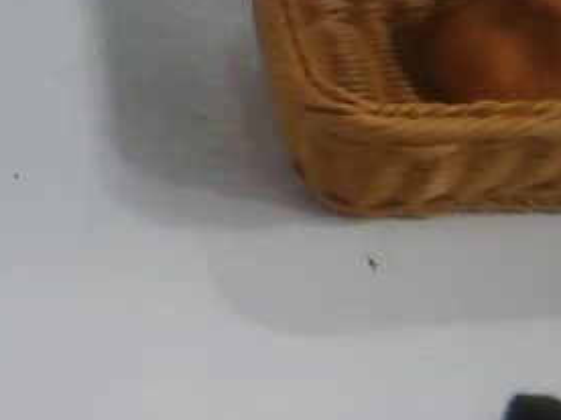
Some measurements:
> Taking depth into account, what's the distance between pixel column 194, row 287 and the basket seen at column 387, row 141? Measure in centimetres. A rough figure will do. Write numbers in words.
ten centimetres
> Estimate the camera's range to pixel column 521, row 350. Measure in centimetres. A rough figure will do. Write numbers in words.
forty-six centimetres
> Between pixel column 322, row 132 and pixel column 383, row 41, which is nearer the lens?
pixel column 322, row 132
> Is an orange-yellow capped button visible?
no
